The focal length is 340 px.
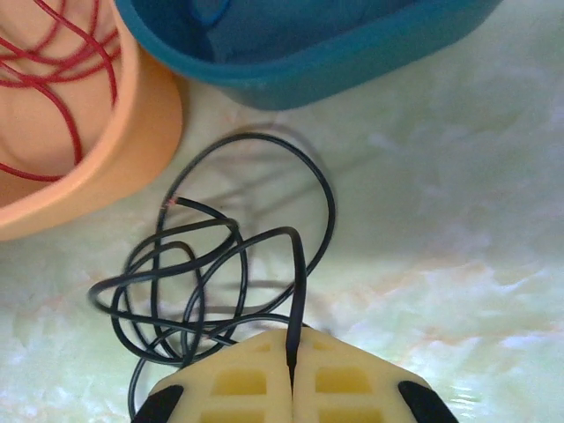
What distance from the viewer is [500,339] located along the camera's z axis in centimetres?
15.1

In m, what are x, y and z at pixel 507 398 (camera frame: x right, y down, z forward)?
(0.098, 0.082, 0.150)

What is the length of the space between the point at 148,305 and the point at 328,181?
0.12 meters

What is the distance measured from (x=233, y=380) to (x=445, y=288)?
0.391ft

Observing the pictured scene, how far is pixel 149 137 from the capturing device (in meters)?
0.14

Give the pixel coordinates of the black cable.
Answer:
[221, 263]

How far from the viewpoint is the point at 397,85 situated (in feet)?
0.53

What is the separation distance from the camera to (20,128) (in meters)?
0.19

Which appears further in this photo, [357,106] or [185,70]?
[357,106]

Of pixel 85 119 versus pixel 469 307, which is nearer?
pixel 469 307

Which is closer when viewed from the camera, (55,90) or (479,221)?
(479,221)

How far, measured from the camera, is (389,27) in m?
0.10

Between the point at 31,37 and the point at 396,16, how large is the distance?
207 mm

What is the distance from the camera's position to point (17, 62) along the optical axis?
195mm

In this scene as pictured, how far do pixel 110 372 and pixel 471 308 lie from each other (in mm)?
187

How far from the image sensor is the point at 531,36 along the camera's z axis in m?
0.15

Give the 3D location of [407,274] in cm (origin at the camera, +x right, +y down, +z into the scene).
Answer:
(5.7, 2.9, 15.9)

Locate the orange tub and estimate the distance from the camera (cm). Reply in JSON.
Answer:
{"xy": [150, 115], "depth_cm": 13.1}

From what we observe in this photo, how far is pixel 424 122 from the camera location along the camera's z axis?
160 millimetres
